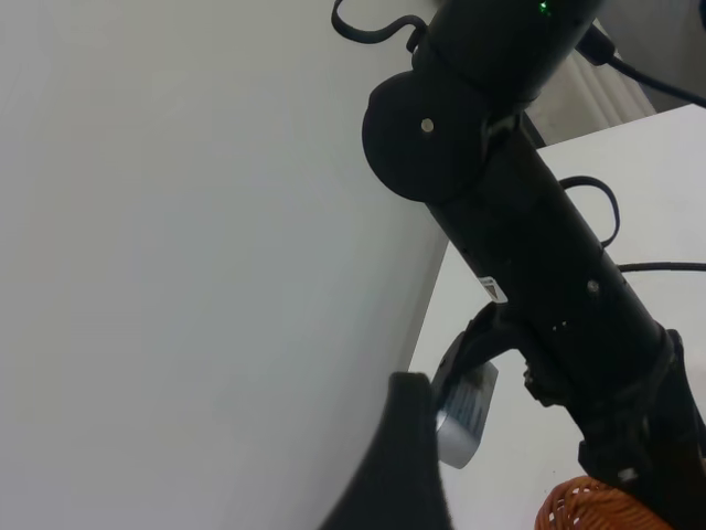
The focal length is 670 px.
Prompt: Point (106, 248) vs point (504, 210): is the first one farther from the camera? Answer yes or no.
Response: yes

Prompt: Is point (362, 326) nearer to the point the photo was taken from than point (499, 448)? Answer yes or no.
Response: no

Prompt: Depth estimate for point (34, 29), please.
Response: approximately 59.7 centimetres

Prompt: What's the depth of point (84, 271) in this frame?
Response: approximately 60.2 centimetres

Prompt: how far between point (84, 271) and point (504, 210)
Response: approximately 44.6 centimetres

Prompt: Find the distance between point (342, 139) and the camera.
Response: approximately 88.3 centimetres

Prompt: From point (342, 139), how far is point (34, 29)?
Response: approximately 39.0 centimetres

